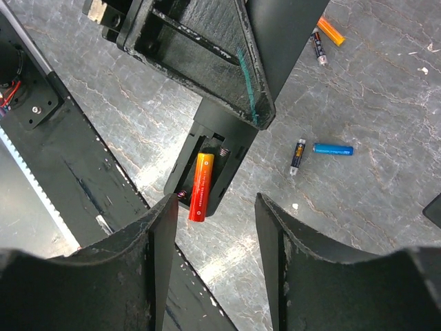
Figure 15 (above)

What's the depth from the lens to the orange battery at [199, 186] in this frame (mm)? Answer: 168 millimetres
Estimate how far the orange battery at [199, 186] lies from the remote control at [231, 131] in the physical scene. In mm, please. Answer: 40 millimetres
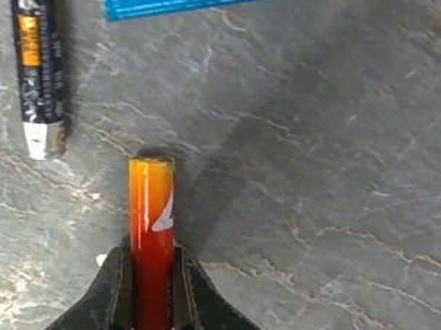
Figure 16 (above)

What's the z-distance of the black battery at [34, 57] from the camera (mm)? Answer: 116 millimetres
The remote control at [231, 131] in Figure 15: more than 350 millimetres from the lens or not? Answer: no
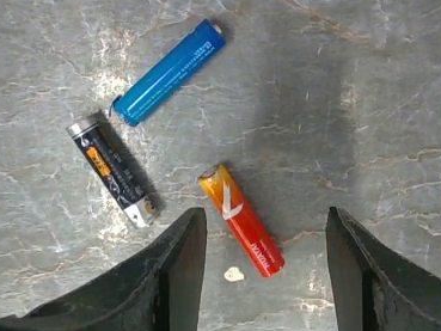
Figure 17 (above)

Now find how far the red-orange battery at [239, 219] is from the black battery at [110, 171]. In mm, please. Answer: 46 millimetres
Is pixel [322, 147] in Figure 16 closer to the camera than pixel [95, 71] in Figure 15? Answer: yes
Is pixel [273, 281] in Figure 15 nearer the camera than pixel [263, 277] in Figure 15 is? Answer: yes
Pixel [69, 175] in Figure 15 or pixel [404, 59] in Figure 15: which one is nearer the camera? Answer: pixel [404, 59] in Figure 15
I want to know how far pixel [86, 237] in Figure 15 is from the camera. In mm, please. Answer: 370 millimetres
